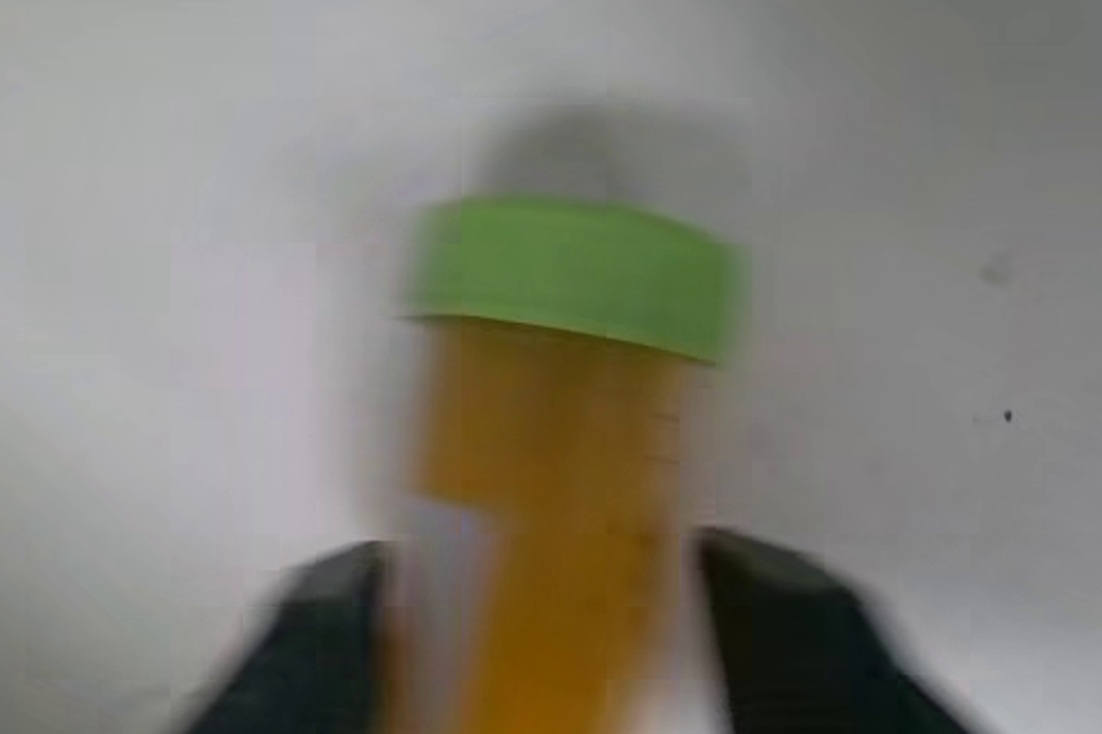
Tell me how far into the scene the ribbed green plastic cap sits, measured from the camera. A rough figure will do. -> 3 inches
